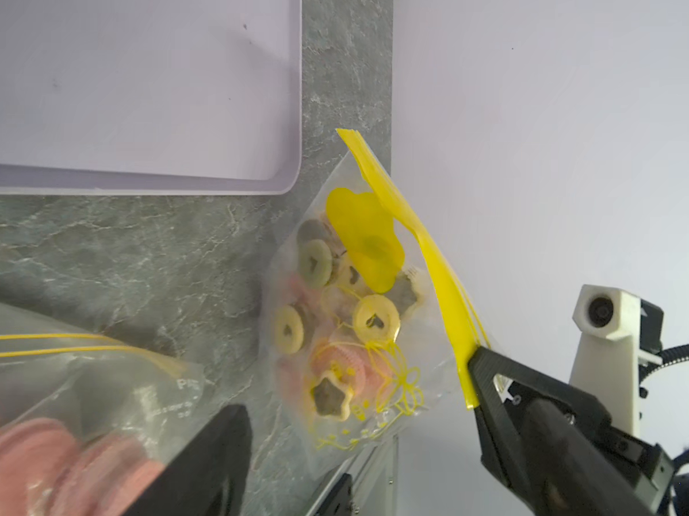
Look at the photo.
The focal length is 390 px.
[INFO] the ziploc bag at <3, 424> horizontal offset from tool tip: 13.8 cm to the left
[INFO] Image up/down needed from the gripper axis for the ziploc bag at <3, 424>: down
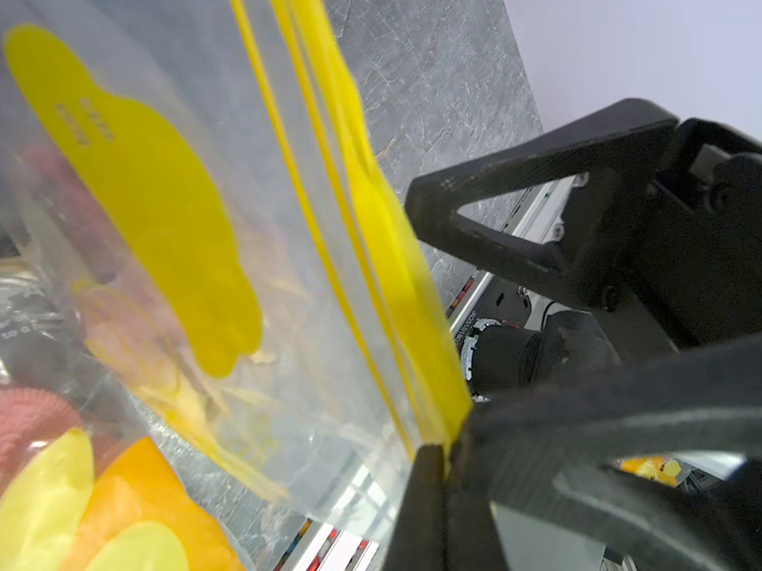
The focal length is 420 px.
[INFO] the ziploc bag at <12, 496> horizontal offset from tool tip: 13.4 cm to the left
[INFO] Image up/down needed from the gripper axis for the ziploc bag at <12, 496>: down
